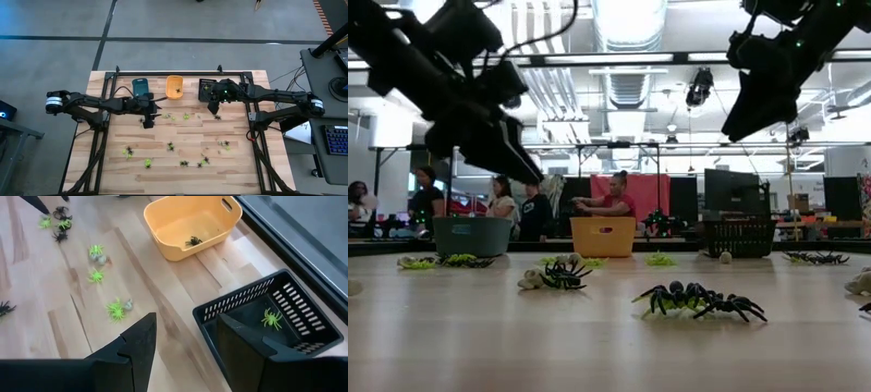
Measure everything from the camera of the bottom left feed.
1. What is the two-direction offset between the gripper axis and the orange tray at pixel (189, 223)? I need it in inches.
Right: 0.9 in, up: 2.4 in.
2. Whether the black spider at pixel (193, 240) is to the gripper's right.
Yep.
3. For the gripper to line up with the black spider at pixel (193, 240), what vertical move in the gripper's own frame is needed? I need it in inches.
Up: 1.1 in.
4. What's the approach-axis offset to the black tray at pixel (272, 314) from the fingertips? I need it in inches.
5.9 in.
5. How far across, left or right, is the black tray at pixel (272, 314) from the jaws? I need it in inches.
Right: 5.7 in.
